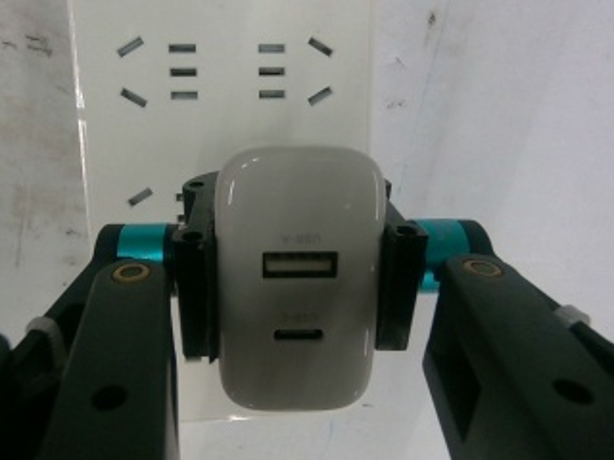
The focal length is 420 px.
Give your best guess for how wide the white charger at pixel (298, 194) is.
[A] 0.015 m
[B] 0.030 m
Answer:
[B] 0.030 m
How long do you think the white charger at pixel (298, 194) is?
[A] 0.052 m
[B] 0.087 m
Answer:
[A] 0.052 m
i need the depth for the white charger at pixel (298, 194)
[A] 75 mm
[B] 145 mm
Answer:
[A] 75 mm
